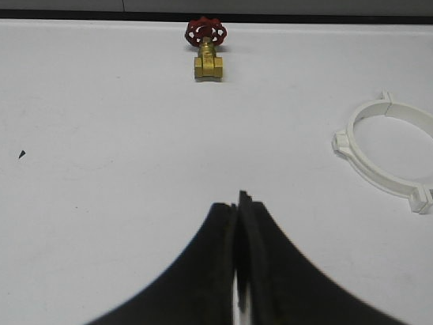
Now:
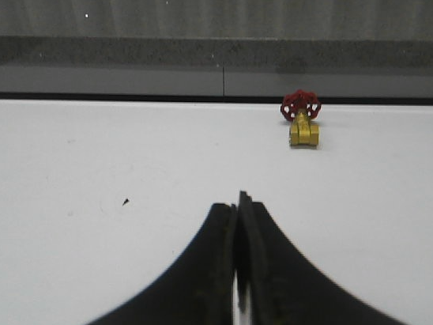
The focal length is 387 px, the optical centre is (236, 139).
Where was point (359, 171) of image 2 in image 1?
[258, 107]
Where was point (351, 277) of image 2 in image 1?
hidden
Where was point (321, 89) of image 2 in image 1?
[226, 7]
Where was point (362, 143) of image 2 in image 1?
[264, 73]
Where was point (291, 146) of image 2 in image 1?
[196, 79]
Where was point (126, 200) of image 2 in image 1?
[22, 152]
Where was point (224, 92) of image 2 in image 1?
[123, 8]
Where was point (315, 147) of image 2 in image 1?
[219, 79]
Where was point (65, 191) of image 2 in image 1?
out of view
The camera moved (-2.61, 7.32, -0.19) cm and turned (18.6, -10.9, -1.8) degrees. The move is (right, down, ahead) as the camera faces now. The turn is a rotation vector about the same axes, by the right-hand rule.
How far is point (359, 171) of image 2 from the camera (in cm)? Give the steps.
Same point in image 1: (258, 107)
Lens distortion: small
Without the rotation = (258, 107) rotated by (-18.6, 10.9, 1.8) degrees = (335, 238)
Shift in y = 238 - 171 = 67 px
Pixels from centre = 238 - 139 = 99 px
Depth = (focal length * move down - pixels from centre * move ahead) / shift = (387 * 7.32 - 99 * (-0.19)) / 67 = (2832.84 - (-18.81)) / 67 = 2851.65 / 67 = 42.6 cm
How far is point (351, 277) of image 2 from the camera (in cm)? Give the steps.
Same point in image 1: hidden, so can't triangulate
Depth ≈ 30.7 cm
